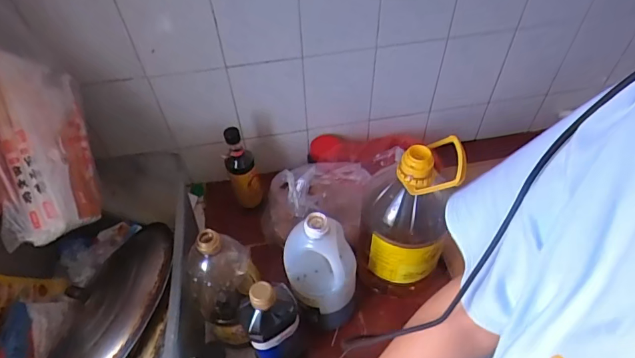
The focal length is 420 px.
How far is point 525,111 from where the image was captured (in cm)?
100.6

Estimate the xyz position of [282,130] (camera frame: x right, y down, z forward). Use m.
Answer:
(-0.078, -0.108, 0.929)

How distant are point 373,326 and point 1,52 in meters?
0.739

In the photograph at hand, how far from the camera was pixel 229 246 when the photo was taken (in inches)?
25.52

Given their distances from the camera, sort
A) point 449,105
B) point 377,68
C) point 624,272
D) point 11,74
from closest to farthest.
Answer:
point 624,272 → point 11,74 → point 377,68 → point 449,105

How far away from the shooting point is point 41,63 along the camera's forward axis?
0.663 m

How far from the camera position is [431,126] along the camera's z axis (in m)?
1.002

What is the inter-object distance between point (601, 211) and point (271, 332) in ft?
1.578

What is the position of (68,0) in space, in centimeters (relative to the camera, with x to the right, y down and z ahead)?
(-38.7, -27.8, 64.8)

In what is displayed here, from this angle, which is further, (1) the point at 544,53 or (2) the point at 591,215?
(1) the point at 544,53

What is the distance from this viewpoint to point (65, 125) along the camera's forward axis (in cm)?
65.8

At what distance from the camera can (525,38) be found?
2.743ft

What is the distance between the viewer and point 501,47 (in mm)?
839

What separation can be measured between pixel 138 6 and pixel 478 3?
0.590 meters

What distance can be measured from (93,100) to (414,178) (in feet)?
1.965

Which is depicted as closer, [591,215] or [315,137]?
[591,215]

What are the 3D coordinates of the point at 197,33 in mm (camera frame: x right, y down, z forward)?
(-209, -254, 727)

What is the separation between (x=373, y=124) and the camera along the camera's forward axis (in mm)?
958

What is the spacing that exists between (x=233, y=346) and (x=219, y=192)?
37.1 cm

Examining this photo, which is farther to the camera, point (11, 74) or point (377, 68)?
point (377, 68)

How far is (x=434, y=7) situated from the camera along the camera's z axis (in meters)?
0.787

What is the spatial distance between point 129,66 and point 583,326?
0.770 m

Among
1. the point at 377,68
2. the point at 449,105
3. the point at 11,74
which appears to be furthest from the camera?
the point at 449,105
